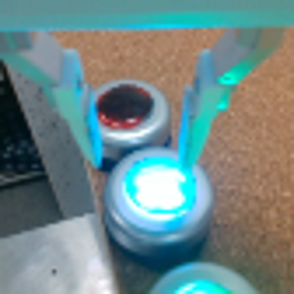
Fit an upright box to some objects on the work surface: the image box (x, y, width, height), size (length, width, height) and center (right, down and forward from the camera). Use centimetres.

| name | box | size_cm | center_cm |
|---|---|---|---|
| silver round push light | [105, 147, 109, 112] | [6.7, 6.0, 4.6] | [0.6, 3.9, 23.3] |

